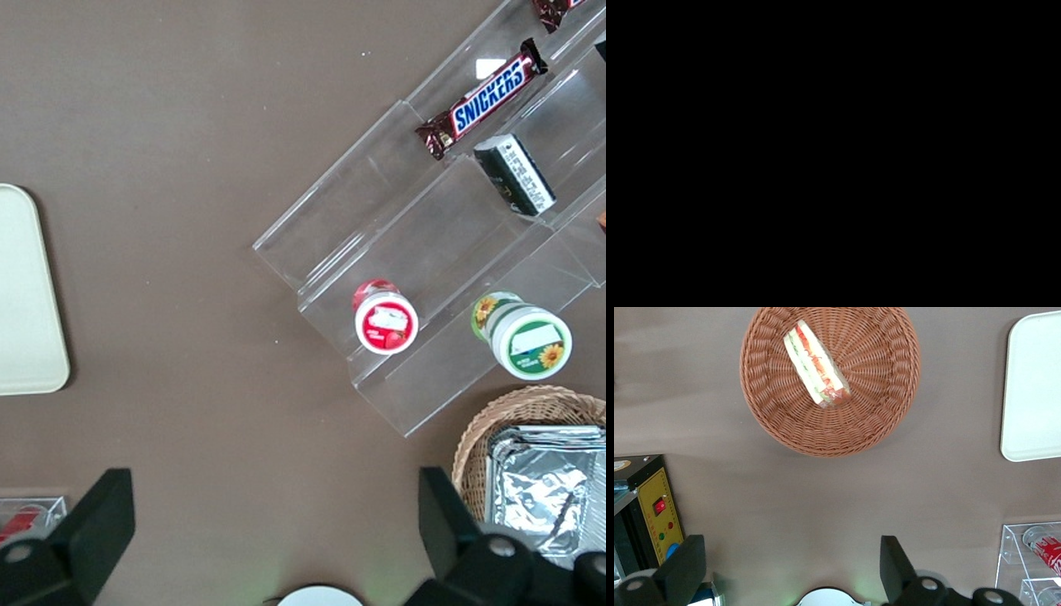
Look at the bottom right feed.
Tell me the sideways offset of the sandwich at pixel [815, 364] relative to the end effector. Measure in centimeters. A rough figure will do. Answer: right 1 cm
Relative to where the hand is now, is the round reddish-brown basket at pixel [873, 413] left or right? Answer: right
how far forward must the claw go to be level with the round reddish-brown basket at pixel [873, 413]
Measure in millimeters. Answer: about 392 mm
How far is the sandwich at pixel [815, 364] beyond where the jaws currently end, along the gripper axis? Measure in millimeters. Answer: about 300 mm
